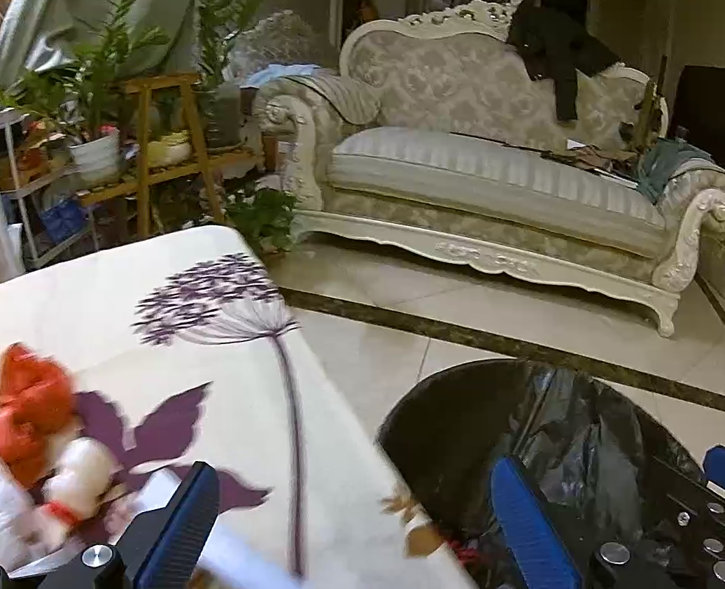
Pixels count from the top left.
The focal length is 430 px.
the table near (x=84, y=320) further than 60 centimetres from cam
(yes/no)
no
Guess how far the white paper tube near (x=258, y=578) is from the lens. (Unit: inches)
4.9 inches
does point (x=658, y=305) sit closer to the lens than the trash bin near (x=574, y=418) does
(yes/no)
no
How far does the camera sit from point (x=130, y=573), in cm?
6.1 centimetres
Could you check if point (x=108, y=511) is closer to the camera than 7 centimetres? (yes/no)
no
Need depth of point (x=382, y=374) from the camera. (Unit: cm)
115.9 centimetres
